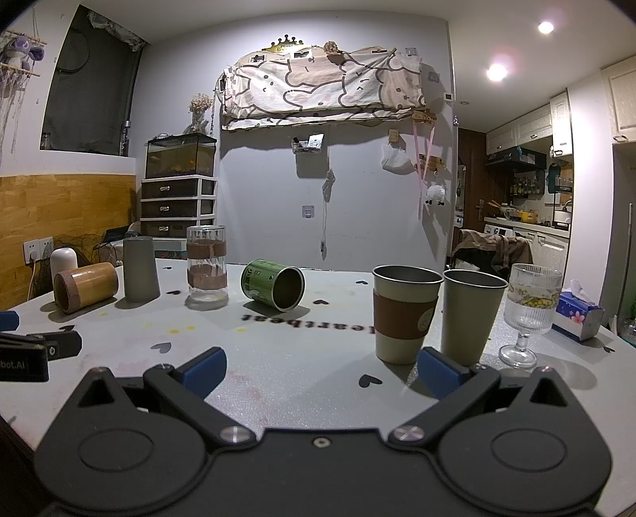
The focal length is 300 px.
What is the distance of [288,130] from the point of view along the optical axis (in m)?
1.24

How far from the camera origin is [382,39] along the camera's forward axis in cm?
107.9

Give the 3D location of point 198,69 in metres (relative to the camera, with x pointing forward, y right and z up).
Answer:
(1.200, -0.675, 1.112)

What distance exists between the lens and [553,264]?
1689mm

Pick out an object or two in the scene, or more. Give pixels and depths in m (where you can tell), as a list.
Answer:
- brown sleeve [404, 314]: 0.302 m
- tissue box [578, 314]
- stemmed glass [527, 308]
- plain beige cup [470, 316]: 0.300 m

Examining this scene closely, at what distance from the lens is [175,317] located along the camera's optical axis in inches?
16.45

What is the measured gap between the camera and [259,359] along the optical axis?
12.89 inches

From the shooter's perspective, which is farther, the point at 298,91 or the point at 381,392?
the point at 298,91

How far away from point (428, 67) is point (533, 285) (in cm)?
131.1

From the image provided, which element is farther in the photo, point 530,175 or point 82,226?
point 530,175

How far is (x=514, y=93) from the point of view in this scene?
164.3 centimetres

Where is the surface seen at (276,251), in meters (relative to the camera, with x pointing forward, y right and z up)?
(1.390, -0.229, 0.118)

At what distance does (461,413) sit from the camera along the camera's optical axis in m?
0.06

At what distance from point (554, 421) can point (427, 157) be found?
1.33m

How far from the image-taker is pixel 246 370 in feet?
0.99

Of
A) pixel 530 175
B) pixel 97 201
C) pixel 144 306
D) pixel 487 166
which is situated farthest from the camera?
pixel 487 166

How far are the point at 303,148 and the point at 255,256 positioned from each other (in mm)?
557

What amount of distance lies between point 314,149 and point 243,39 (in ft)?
2.55
